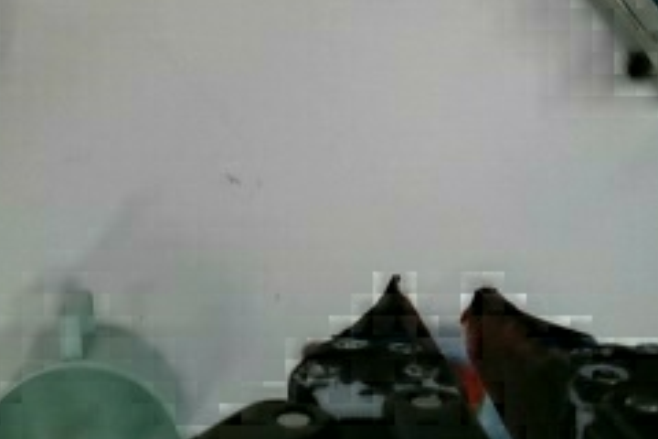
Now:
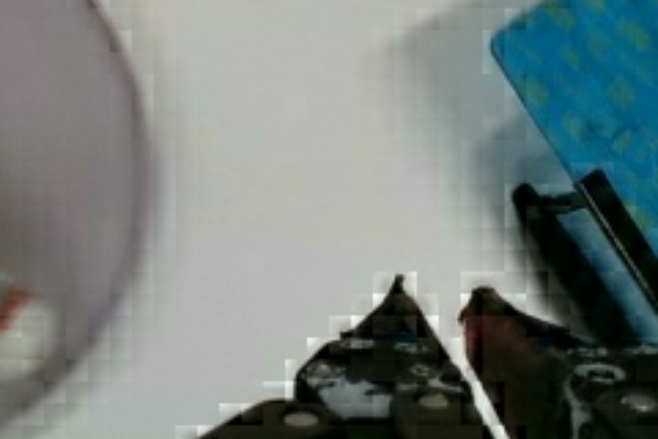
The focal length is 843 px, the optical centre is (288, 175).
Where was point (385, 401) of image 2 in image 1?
on the gripper
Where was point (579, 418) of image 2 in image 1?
on the gripper
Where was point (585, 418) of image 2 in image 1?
on the gripper
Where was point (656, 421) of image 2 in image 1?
on the gripper
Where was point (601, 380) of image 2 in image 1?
on the gripper
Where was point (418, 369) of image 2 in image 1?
on the gripper
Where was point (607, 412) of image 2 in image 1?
on the gripper
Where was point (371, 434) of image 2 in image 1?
on the gripper
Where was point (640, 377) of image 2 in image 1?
on the gripper
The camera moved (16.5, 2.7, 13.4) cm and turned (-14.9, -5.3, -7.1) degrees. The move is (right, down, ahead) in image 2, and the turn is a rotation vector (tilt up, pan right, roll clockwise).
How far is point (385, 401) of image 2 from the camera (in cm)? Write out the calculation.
Match in image 1: it moves with the camera, so can't triangulate
Depth ≈ 11.3 cm
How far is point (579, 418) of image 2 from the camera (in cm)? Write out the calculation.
Match in image 1: it moves with the camera, so can't triangulate
Depth ≈ 11.6 cm
